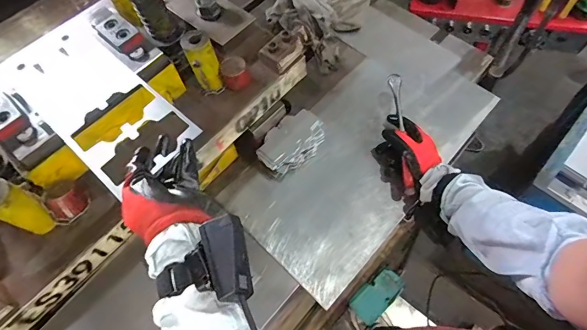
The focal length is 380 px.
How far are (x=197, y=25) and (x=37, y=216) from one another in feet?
1.237

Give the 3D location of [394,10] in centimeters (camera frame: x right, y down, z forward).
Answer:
(23.2, -35.2, 84.0)

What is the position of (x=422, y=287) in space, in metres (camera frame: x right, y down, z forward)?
(0.484, 0.454, 1.440)

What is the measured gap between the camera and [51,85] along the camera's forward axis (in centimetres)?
53.0

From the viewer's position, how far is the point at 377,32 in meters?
0.806

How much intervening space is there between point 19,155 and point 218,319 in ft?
1.127

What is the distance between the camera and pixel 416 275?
145.5 cm

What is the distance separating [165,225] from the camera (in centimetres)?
37.0

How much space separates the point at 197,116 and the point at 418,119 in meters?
0.413

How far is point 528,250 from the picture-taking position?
405 millimetres

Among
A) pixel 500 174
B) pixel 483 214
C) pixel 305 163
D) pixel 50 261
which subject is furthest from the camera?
pixel 500 174

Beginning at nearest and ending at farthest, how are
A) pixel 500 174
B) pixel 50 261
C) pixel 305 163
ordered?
pixel 50 261 → pixel 305 163 → pixel 500 174

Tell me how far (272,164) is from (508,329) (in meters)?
0.413

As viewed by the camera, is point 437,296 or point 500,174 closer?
point 437,296

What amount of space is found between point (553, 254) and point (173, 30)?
588mm

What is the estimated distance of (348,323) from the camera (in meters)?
1.328

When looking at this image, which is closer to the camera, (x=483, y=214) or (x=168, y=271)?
(x=168, y=271)

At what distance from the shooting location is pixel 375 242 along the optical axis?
62.2 centimetres

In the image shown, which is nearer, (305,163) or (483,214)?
(483,214)

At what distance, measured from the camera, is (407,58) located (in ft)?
2.510

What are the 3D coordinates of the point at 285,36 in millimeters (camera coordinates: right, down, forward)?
(-12, -203, 592)

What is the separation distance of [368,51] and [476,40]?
67.6 centimetres

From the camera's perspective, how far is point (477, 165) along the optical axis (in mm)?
1838
